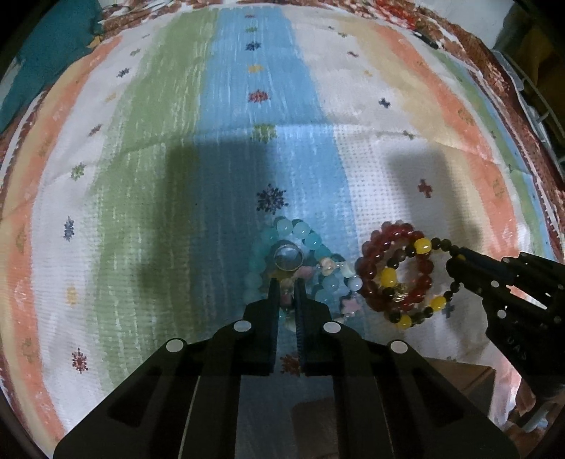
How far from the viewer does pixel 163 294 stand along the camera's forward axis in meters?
0.125

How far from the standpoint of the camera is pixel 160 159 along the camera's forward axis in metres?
0.149

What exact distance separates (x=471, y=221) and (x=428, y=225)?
7.8cm

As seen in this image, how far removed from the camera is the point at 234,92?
6.98 inches

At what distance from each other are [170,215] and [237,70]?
17.6 cm

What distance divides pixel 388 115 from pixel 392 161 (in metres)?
0.067

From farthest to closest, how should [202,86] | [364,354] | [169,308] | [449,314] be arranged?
[202,86]
[449,314]
[169,308]
[364,354]

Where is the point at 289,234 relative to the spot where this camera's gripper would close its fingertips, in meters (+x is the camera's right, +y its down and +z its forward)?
(0.002, -0.034, 0.018)

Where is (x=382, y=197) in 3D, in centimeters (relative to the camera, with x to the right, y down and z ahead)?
(7.8, -2.9, 16.2)

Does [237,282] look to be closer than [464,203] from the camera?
Yes

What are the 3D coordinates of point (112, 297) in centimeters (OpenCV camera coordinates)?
(-12.7, 4.7, 11.5)

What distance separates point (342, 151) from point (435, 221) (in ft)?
0.347

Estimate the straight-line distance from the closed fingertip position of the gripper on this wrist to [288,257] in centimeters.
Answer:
2.4

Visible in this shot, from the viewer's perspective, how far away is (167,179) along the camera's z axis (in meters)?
0.146

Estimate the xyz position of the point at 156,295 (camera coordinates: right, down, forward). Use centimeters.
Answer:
(-8.8, 4.2, 12.4)

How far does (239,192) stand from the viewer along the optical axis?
0.499ft

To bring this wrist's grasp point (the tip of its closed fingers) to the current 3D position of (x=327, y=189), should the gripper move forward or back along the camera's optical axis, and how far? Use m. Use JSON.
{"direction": "forward", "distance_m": 0.028}

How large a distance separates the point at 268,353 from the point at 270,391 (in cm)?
8.5

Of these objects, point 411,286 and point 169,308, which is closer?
point 169,308

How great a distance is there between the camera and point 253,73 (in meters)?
0.187

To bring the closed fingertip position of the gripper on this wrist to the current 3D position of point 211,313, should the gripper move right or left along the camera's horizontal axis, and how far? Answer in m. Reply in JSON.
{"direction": "left", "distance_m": 0.048}

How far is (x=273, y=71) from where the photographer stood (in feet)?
0.627

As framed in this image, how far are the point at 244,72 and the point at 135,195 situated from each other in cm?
16.9

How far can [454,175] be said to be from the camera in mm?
183

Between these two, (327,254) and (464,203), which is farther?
(464,203)

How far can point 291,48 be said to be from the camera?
209mm

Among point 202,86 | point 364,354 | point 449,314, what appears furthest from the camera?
point 202,86
